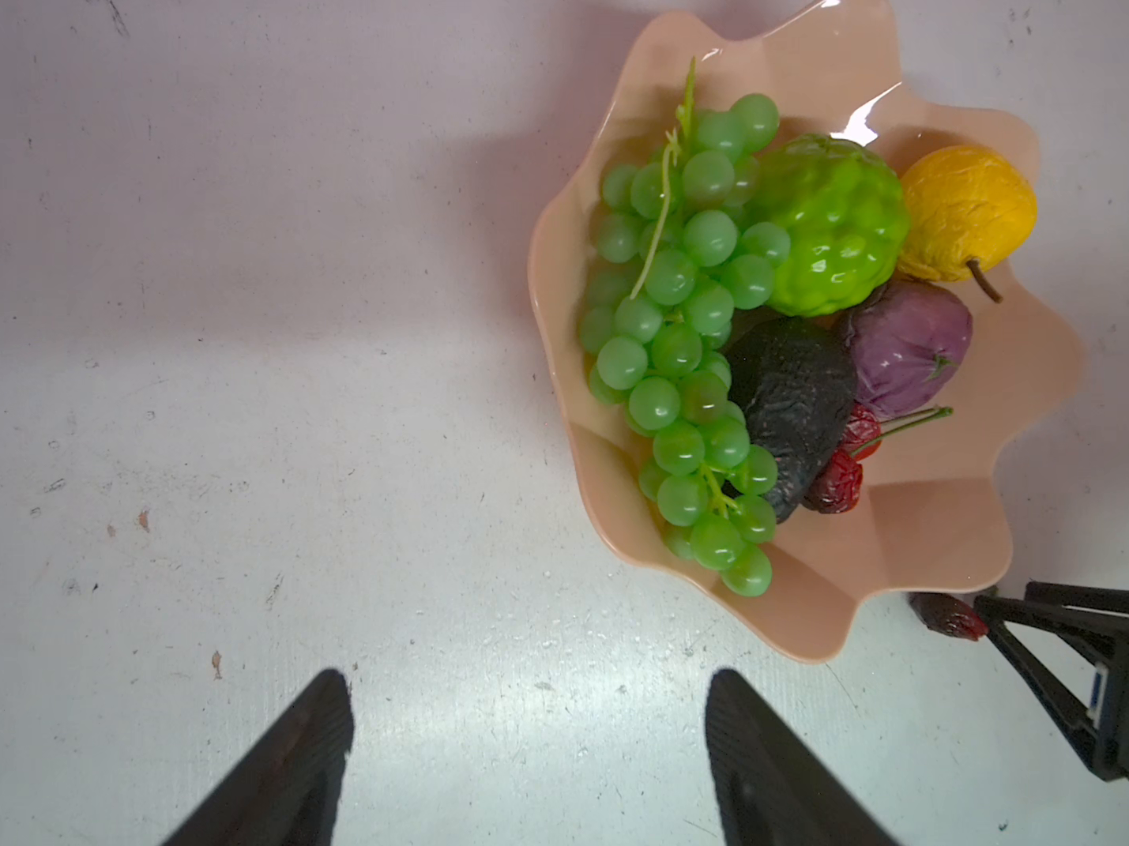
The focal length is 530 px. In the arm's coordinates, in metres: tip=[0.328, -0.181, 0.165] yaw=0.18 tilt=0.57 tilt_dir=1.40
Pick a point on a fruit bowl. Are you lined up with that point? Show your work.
Fruit bowl: at (929, 528)
Spot straight below the gripper: (445, 546)
Error right in the image ≈ 0.214 m
Error up in the image ≈ 0.006 m
Image right, in the arm's axes = (cos(yaw), sin(yaw)) = (cos(0.18), sin(0.18)) = (0.984, 0.179)
Image up, in the arm's axes = (-sin(yaw), cos(yaw)) = (-0.179, 0.984)
Move = error right × image right + error up × image up = 0.214 × (0.984, 0.179) + 0.006 × (-0.179, 0.984) = (0.210, 0.044) m
Goal = tip + move = (0.328, -0.181) + (0.210, 0.044) = (0.538, -0.137) m
Distance to move = √(0.210² + 0.044²) = 0.215 m
Lined up (within 0.02 m)? 0.215 ≥ 0.02, so no
